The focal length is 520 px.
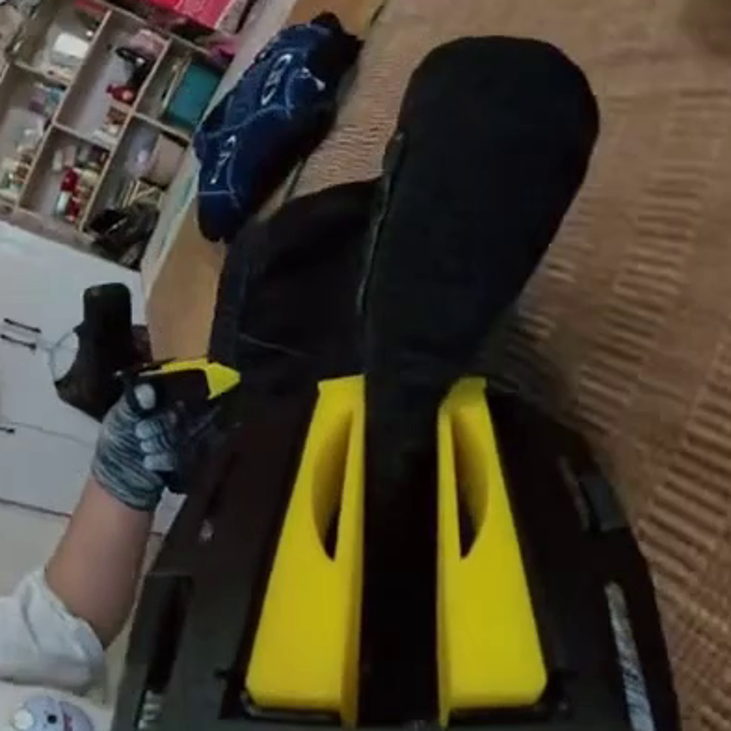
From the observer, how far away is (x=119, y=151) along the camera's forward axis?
9.013 feet

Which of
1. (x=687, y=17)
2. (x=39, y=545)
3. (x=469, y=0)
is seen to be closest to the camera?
(x=687, y=17)

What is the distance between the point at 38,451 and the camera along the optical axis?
252.8 centimetres

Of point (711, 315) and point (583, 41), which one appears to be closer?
point (711, 315)

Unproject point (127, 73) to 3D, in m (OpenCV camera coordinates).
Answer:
(-1.389, -1.666, 2.619)

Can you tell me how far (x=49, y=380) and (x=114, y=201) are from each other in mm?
1071

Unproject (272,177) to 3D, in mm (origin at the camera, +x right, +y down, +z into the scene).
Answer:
(-141, -278, 755)

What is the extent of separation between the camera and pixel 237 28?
243.1 centimetres

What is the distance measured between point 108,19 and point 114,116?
0.565m

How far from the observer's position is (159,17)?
2.389m

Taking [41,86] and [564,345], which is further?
[41,86]

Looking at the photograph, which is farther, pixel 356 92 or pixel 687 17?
pixel 356 92

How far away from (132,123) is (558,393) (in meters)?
3.171

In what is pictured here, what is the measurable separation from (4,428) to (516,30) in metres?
2.949

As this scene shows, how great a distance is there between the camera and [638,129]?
0.832ft

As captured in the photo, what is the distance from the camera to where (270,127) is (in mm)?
698

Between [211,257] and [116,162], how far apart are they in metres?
2.318

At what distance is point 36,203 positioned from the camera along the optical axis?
2.635 m

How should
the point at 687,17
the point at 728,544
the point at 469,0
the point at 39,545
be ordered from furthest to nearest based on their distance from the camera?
the point at 39,545 > the point at 469,0 > the point at 687,17 > the point at 728,544

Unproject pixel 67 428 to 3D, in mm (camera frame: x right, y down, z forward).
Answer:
(-1590, 328, 2572)

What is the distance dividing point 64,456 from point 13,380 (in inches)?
19.25

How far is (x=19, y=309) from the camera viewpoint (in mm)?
2329

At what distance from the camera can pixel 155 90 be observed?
2.696 metres
